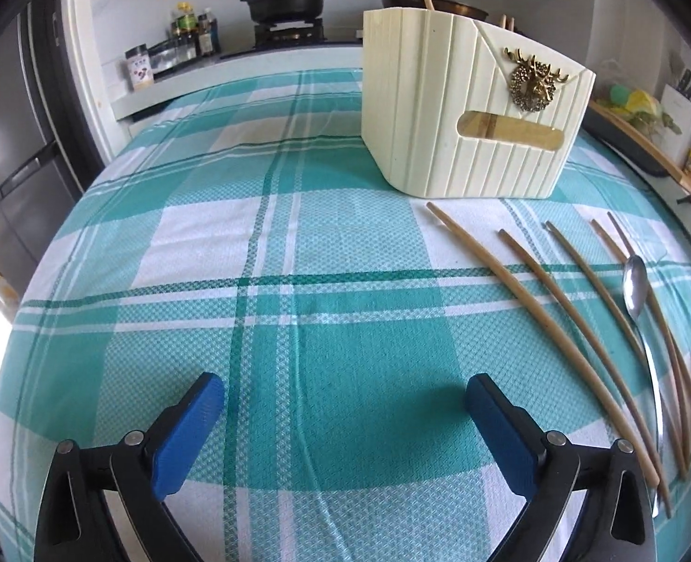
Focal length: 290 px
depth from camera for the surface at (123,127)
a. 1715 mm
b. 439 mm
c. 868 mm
b.
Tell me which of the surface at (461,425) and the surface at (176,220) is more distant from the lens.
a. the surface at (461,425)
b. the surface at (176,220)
b.
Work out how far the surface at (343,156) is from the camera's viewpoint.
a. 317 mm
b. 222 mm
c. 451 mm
b.
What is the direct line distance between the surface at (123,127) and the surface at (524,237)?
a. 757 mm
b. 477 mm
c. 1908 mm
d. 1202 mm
a.
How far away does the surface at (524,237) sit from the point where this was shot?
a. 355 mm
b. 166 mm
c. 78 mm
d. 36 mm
b.
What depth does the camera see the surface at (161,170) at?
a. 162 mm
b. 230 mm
b.
